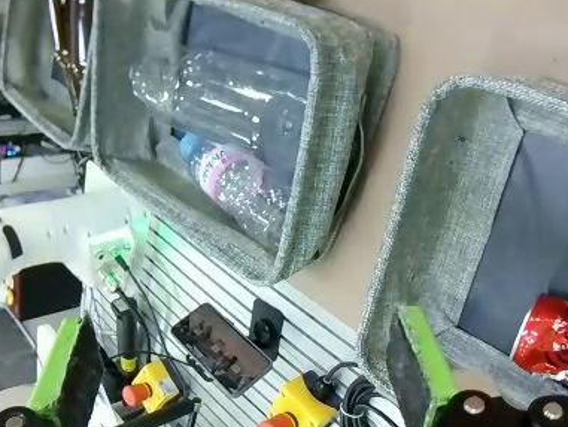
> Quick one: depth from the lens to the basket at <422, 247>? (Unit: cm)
I'd say 38.7 cm.
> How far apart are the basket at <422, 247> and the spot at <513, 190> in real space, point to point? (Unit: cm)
Straight line: 7.8 cm.
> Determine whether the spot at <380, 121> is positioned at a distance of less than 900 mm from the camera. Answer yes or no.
Yes.
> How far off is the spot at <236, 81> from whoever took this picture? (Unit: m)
I'd say 0.521 m.
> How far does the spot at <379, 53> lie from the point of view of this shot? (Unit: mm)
Looks like 403 mm.
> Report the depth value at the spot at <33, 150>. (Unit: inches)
The spot at <33, 150> sits about 100.4 in away.
